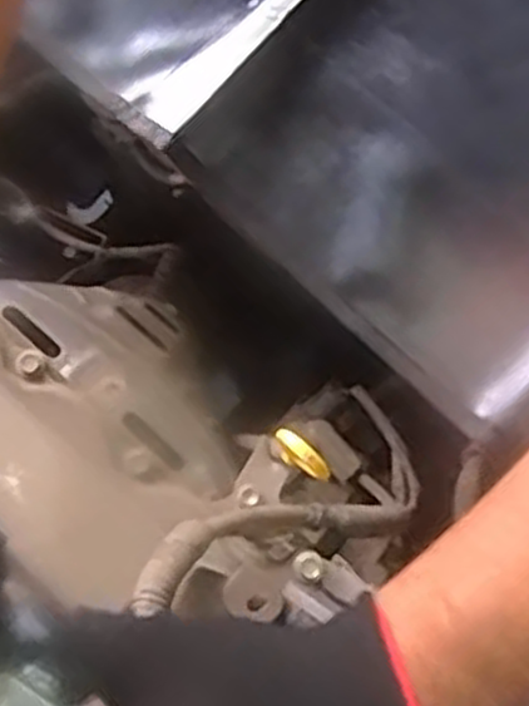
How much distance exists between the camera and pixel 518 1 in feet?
1.731

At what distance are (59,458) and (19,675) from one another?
0.155 meters

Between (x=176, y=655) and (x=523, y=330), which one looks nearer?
(x=176, y=655)

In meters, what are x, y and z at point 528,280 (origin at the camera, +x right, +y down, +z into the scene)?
(0.143, -0.040, 0.509)

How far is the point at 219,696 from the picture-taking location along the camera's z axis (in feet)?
1.052

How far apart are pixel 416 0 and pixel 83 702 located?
0.406 metres

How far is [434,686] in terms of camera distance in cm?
30.9

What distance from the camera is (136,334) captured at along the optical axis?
62.1 cm

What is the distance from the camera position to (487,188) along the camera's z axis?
515 mm

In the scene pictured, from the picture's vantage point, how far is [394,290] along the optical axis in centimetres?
51.5

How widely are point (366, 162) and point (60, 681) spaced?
0.309 metres

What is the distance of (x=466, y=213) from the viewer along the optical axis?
1.688 ft

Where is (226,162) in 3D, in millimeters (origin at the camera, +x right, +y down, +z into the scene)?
(-20, -102, 490)

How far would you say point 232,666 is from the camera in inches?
12.97

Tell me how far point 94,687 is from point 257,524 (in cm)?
16.8

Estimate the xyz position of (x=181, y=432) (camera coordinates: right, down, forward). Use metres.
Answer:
(-0.054, 0.050, 0.608)

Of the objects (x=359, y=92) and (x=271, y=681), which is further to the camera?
(x=359, y=92)

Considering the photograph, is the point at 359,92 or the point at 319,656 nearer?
the point at 319,656

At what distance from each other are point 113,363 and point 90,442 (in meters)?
0.120

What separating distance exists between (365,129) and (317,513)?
21.1 centimetres

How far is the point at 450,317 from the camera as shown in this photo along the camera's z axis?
0.512 meters
